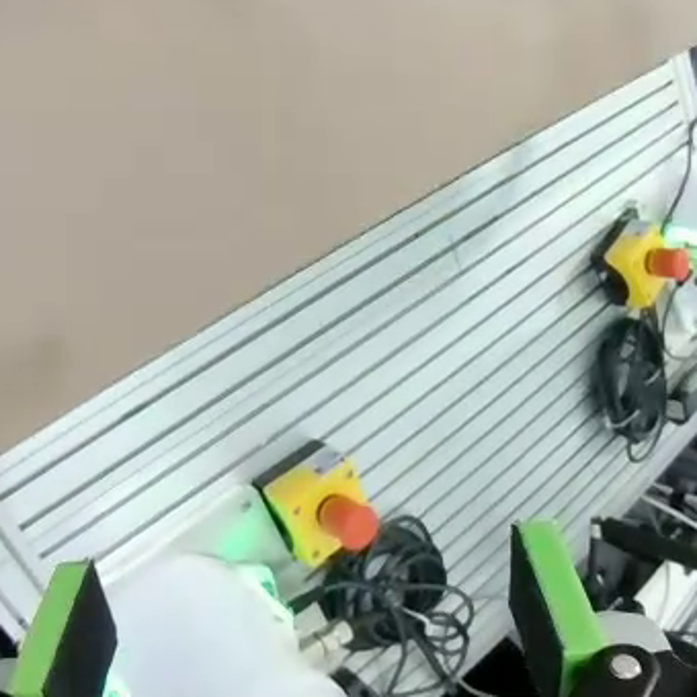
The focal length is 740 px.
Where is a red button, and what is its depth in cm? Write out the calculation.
Position in the image: (343, 517)
Endpoints: (321, 509), (374, 536)
Apparent size = √((374 − 321)² + (536 − 509)²) = 59 px
Physical size ≈ 4.9 cm
Distance from the camera = focal length × physical size ÷ apparent size = 740 × 4.9 ÷ 59 = 61.5 cm
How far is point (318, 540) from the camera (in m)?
0.61
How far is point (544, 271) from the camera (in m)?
0.80
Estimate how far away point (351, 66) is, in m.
0.46
